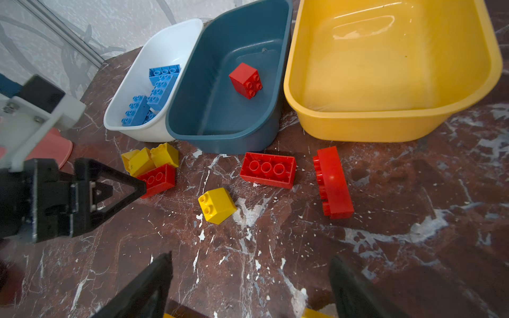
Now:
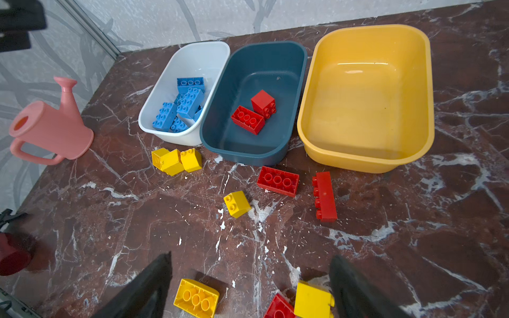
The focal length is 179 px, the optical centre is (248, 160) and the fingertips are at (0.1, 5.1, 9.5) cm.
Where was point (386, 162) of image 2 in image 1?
[420, 114]
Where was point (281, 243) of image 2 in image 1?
[277, 254]
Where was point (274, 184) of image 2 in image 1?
[262, 174]
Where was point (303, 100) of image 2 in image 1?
[291, 55]
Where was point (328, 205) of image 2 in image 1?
[338, 193]
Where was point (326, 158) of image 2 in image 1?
[328, 125]
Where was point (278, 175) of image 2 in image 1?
[267, 161]
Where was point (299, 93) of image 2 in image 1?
[284, 49]
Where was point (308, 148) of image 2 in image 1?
[302, 118]
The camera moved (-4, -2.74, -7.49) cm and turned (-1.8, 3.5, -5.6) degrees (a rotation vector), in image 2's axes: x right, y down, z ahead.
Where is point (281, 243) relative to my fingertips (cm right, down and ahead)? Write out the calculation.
In image 1: (277, 254)
Lens distortion: small
With the camera's turn undone = (277, 254) rotated by (1.8, -3.5, 5.6) degrees = (257, 248)
Shift in x = 257 - 281 = -24 px
Pixels from centre = 257 - 248 = 9 px
Depth = (focal length * move right - pixels from centre * move ahead) / shift = (179 * (-4) - 9 * (-7.49)) / (-24) = (-716 - (-67.41)) / (-24) = -648.59 / (-24) = 27.0 cm
Right of the camera ~ 5.0 cm
Down from the camera ~ 11.8 cm
From the fingertips = (right, down, depth) - fingertips = (5.0, 11.8, 27.0) - (0.1, 5.1, 9.5) = (4.9, 6.7, 17.5) cm
Would closing now pinch that exact spot? no
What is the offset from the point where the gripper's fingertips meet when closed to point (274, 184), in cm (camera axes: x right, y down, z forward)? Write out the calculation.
In image 1: (262, 174)
Lens distortion: small
With the camera's turn undone = (262, 174) rotated by (1.8, -3.5, 5.6) degrees = (250, 169)
Shift in x = 250 - 274 = -24 px
Pixels from centre = 250 - 248 = 2 px
Depth = (focal length * move right - pixels from centre * move ahead) / shift = (179 * (-4) - 2 * (-7.49)) / (-24) = (-716 - (-14.98)) / (-24) = -701.02 / (-24) = 29.2 cm
Right of the camera = (x - centre x) * depth / focal length = (274 - 248) * 29.2 / 179 = 4.2 cm
Down from the camera = (y - centre y) * depth / focal length = (184 - 160) * 29.2 / 179 = 3.9 cm
From the fingertips = (right, down, depth) - fingertips = (4.2, 3.9, 29.2) - (0.1, 5.1, 9.5) = (4.1, -1.2, 19.7) cm
Would closing now pinch that exact spot? no
